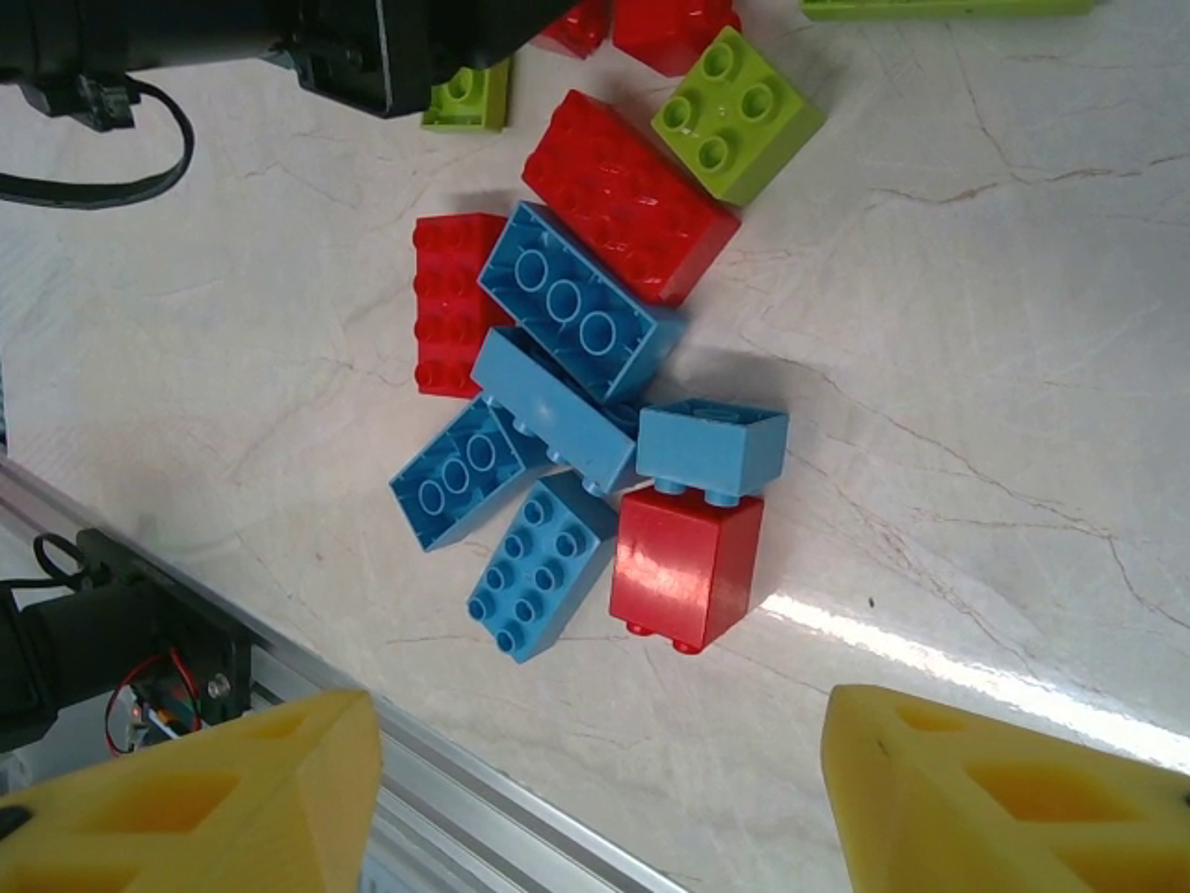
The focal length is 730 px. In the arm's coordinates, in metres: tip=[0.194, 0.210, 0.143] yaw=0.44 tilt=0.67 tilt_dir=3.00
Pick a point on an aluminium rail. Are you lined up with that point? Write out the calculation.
Aluminium rail: at (279, 652)
Where the gripper would land if it went straight down: (863, 525)
Gap right in the image ≈ -0.298 m
Gap up in the image ≈ -0.104 m
Image right, in the arm's axes = (cos(yaw), sin(yaw)) = (cos(0.44), sin(0.44)) = (0.905, 0.426)
Image up, in the arm's axes = (-sin(yaw), cos(yaw)) = (-0.426, 0.905)
Move = gap right × image right + gap up × image up = -0.298 × (0.905, 0.426) + (-0.104) × (-0.426, 0.905) = (-0.225, -0.221) m
New position = tip + move = (0.194, 0.210) + (-0.225, -0.221) = (-0.031, -0.011) m
Distance to move = √((-0.225)² + (-0.221)²) = 0.315 m
Lined up (within 0.02 m)? 0.315 ≥ 0.02, so no
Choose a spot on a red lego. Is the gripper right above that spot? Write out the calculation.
Red lego: at (688, 568)
Where the gripper would land if it went straight down: (863, 525)
Gap right in the image ≈ -0.039 m
Gap up in the image ≈ -0.010 m
Image right, in the arm's axes = (cos(yaw), sin(yaw)) = (cos(0.44), sin(0.44)) = (0.905, 0.426)
Image up, in the arm's axes = (-sin(yaw), cos(yaw)) = (-0.426, 0.905)
Move = gap right × image right + gap up × image up = -0.039 × (0.905, 0.426) + (-0.010) × (-0.426, 0.905) = (-0.031, -0.026) m
New position = tip + move = (0.194, 0.210) + (-0.031, -0.026) = (0.163, 0.184) m
Distance to move = √((-0.031)² + (-0.026)²) = 0.040 m
Lined up (within 0.02 m)? 0.040 ≥ 0.02, so no
